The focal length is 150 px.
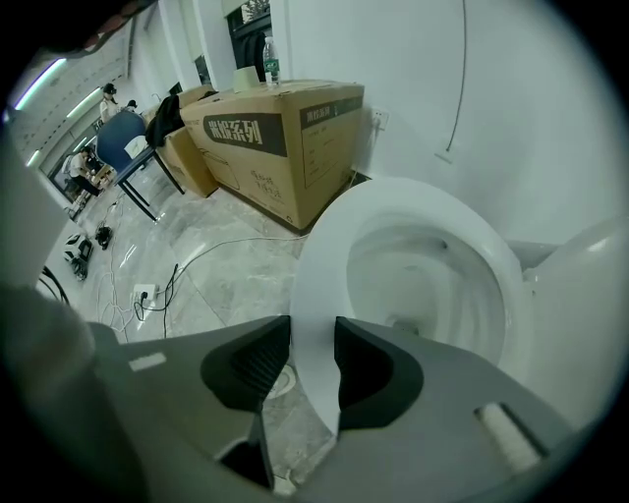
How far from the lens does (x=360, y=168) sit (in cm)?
78.3

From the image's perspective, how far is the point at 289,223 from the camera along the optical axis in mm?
663

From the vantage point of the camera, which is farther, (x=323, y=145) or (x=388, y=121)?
(x=388, y=121)

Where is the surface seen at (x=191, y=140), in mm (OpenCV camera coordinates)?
(-655, -575, 550)

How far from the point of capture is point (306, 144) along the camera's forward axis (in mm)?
355

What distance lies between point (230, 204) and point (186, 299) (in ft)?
1.883

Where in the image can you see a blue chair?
[129,133]

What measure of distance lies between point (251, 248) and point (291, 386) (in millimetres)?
584

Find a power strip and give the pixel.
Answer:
(145, 294)

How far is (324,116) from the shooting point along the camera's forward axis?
33.6cm

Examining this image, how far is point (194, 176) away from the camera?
70.6 cm

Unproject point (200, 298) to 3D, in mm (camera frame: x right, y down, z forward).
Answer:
(-505, 220, 547)

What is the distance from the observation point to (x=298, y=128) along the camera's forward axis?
0.987 ft

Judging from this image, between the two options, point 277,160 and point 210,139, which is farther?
point 210,139

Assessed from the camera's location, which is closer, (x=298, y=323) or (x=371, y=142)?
(x=298, y=323)

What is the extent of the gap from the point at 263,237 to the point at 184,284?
1.520ft

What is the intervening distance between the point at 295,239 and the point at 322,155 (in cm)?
37.9

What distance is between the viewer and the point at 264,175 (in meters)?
0.471

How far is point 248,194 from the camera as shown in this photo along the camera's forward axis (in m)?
0.699
